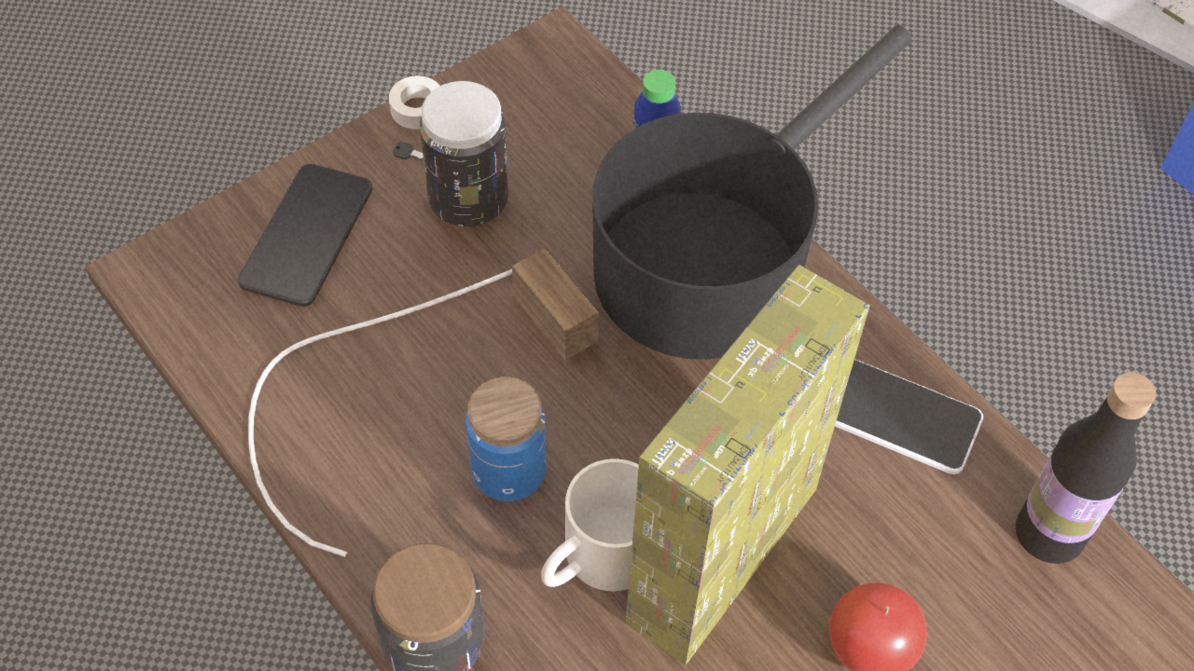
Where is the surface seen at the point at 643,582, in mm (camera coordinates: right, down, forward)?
(35, 189, 1161)

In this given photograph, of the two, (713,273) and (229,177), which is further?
(229,177)

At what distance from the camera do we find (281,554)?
2182 mm

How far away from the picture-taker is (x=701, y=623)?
1189 millimetres

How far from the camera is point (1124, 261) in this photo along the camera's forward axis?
2498 millimetres

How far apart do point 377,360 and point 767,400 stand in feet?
1.54

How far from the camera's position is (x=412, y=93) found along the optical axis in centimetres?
155.5

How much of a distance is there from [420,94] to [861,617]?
2.335ft

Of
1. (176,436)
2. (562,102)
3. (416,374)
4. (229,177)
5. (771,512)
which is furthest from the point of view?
(229,177)

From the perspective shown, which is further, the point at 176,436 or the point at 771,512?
the point at 176,436

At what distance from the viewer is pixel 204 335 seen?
4.578 feet

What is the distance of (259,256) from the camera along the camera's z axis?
1435 millimetres

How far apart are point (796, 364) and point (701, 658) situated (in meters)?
0.30

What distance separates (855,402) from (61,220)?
1619 mm

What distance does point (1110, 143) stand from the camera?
263.9 centimetres

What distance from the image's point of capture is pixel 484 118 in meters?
1.38

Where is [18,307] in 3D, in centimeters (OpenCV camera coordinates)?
(-91.6, -4.5, 241.1)
